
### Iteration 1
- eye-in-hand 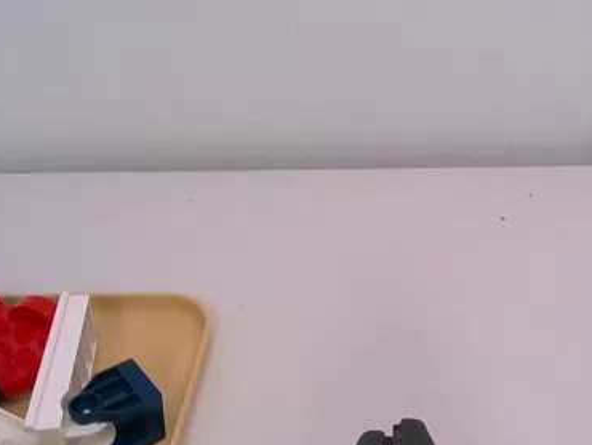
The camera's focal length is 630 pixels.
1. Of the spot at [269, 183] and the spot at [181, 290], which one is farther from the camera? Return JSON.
{"result": "spot at [269, 183]"}

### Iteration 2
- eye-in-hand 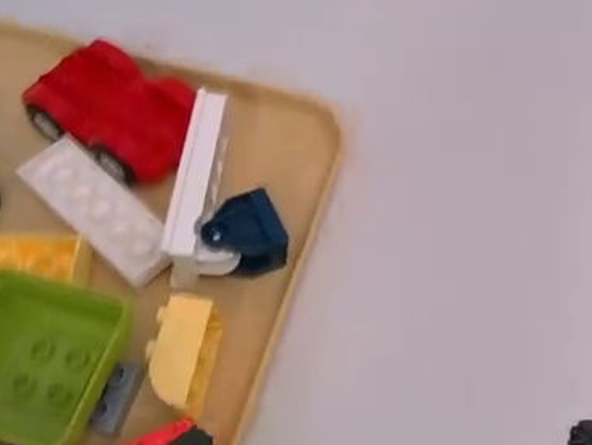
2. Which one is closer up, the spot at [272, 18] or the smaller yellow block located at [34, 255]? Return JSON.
{"result": "smaller yellow block located at [34, 255]"}

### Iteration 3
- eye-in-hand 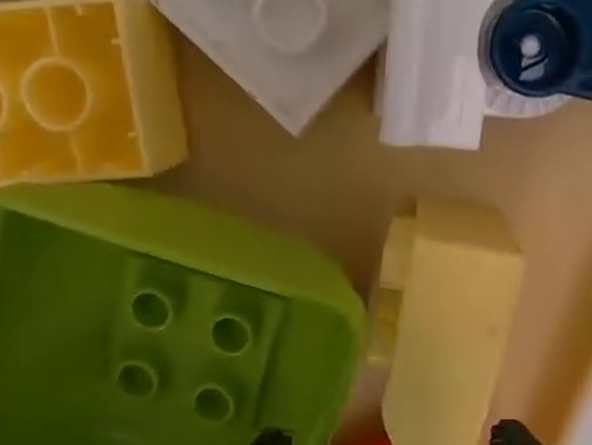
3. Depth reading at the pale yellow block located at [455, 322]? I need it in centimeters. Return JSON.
{"result_cm": 10.6}
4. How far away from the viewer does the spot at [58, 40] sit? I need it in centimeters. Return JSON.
{"result_cm": 11.9}
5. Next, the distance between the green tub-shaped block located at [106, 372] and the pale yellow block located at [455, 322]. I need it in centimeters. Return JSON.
{"result_cm": 7.4}

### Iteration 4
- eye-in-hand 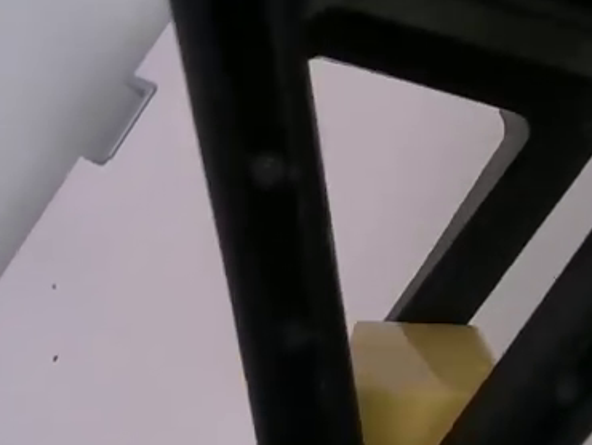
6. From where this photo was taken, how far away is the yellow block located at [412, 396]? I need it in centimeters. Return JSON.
{"result_cm": 6.5}
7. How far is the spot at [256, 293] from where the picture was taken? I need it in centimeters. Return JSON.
{"result_cm": 5.1}
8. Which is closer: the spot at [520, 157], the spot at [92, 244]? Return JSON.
{"result": "spot at [520, 157]"}

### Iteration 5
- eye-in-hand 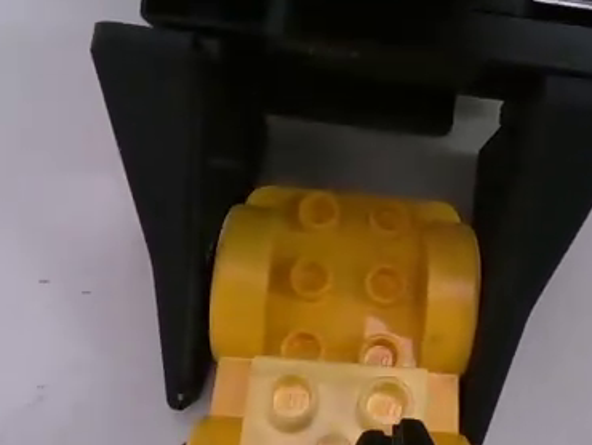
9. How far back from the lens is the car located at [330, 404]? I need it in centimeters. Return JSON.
{"result_cm": 11.1}
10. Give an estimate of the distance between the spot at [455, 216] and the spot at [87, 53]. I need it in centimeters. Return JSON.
{"result_cm": 12.2}
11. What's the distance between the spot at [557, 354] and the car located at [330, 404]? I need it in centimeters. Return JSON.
{"result_cm": 7.4}
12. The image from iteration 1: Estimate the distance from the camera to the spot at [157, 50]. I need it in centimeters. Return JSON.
{"result_cm": 55.6}
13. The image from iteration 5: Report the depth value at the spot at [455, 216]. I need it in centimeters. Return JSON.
{"result_cm": 14.4}
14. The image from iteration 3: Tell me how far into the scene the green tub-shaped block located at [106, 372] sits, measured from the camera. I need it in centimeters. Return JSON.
{"result_cm": 13.6}
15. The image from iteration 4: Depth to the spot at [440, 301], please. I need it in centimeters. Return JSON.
{"result_cm": 9.7}
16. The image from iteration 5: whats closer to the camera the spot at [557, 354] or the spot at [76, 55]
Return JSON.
{"result": "spot at [557, 354]"}
